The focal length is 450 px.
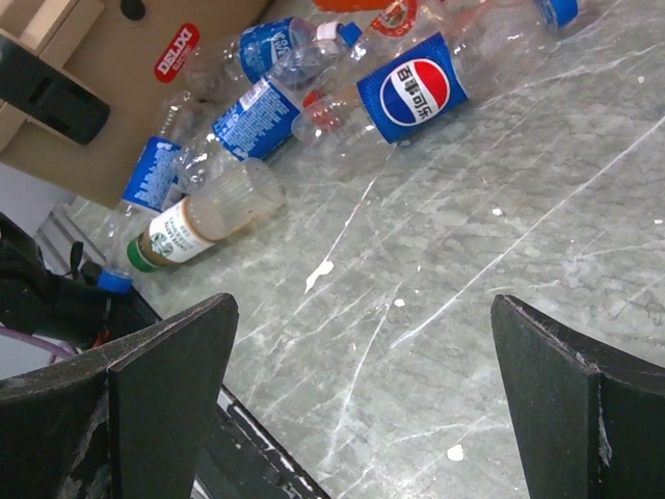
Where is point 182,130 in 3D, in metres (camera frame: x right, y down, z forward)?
(-0.165, -0.132, 0.519)

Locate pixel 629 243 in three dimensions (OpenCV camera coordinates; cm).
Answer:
(17.6, -0.3, 24.9)

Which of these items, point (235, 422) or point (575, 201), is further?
point (235, 422)

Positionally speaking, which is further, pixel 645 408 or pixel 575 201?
pixel 575 201

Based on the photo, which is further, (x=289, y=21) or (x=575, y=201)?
(x=289, y=21)

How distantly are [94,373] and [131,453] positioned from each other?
0.019 meters

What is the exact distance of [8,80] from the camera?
1.456 feet

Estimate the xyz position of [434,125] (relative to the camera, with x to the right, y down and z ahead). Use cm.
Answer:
(8.6, -10.4, 37.1)

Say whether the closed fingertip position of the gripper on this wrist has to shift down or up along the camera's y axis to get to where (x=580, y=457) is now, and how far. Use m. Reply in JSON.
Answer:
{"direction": "down", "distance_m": 0.021}

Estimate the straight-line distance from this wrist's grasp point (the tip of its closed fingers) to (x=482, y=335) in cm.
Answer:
16.1

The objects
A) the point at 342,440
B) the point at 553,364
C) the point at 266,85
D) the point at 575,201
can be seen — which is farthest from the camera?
the point at 266,85

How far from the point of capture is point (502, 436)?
25.0 centimetres

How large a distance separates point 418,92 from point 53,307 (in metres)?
0.397

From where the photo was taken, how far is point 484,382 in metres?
0.268

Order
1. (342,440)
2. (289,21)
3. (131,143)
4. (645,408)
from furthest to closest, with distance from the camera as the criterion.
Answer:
(131,143) > (289,21) > (342,440) > (645,408)

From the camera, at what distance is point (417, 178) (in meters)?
0.360

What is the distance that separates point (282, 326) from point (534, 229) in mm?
213

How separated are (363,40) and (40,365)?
53.7 centimetres

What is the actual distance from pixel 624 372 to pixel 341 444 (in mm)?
261

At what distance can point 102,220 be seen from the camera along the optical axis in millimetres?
640

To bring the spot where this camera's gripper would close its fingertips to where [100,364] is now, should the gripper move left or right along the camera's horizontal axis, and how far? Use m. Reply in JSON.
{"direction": "left", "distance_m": 0.055}

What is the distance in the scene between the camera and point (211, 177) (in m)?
0.466

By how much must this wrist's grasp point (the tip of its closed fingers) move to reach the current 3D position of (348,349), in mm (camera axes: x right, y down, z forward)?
(2, 56, 185)

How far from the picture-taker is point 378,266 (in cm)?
34.8

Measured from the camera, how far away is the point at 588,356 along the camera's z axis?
0.085 meters

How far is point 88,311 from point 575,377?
0.507 metres

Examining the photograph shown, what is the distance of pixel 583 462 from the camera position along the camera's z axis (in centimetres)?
7.8
